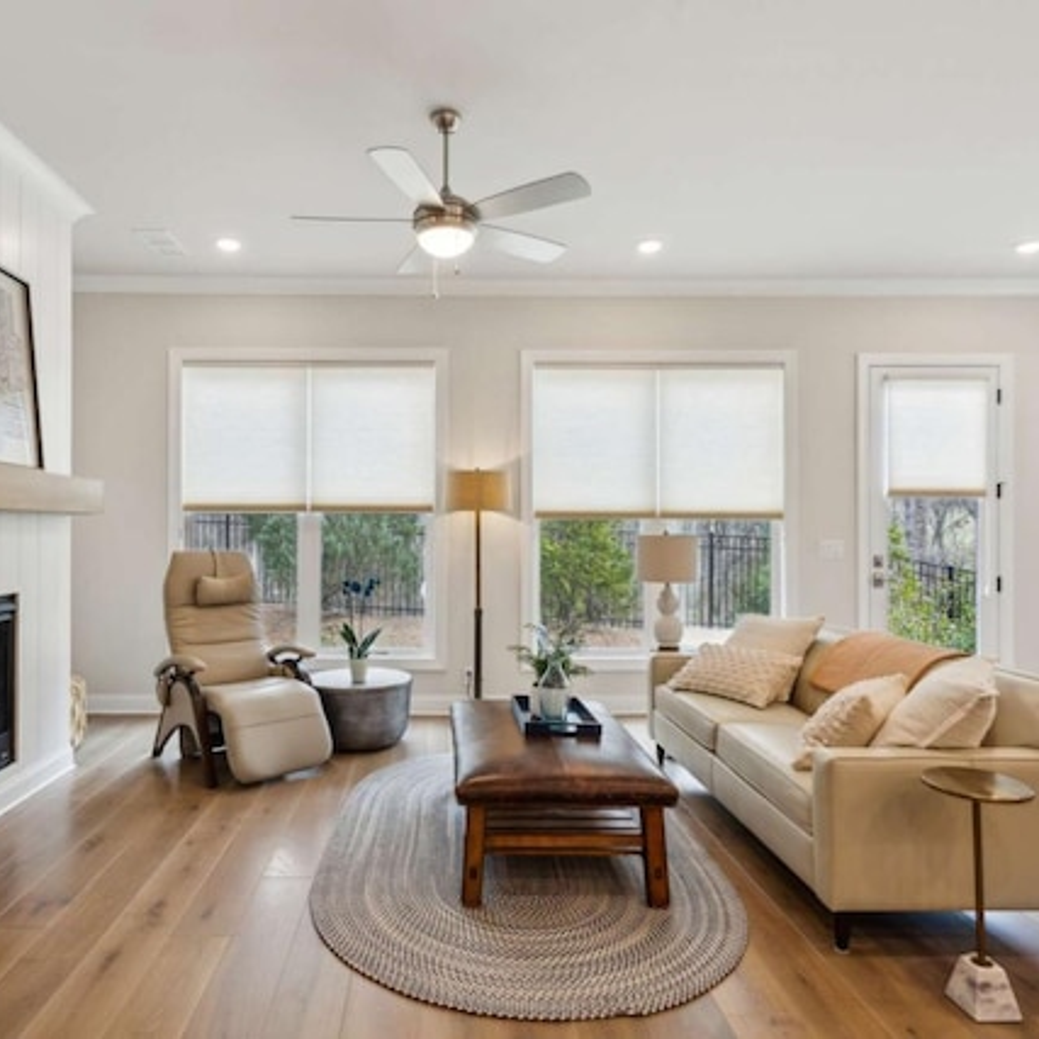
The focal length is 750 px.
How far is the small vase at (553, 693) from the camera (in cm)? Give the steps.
Edges: (551, 665), (551, 721)
Actual size ≈ 22.9 cm
Size in the image = 721 - 665 = 56 px
Distance from the camera = focal length × actual size / size in the image = 750 × 22.9 / 56 = 306.7 cm
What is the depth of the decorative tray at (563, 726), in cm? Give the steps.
Edges: (513, 714), (597, 719)
Actual size ≈ 33.9 cm
Size in the image = √((597 - 513)² + (719 - 714)²) = 84 px
Distance from the camera = focal length × actual size / size in the image = 750 × 33.9 / 84 = 302.7 cm
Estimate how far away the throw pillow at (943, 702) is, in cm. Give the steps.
Edges: (887, 716), (995, 716)
Actual size ≈ 34.5 cm
Size in the image = 995 - 887 = 108 px
Distance from the camera = focal length × actual size / size in the image = 750 × 34.5 / 108 = 239.6 cm
